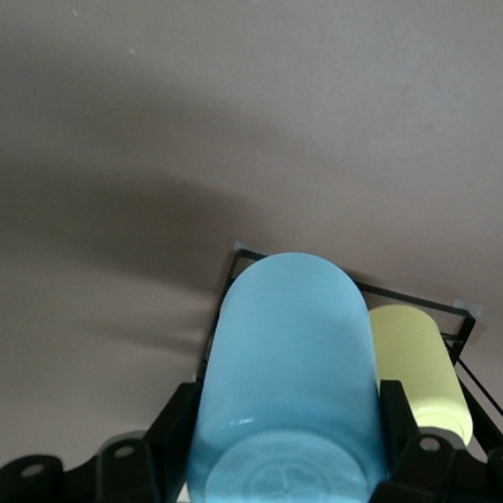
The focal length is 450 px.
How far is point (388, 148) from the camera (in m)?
0.357
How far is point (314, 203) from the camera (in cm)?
36.2
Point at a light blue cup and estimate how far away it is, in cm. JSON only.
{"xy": [288, 431], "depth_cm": 11.8}
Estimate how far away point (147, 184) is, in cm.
33.4
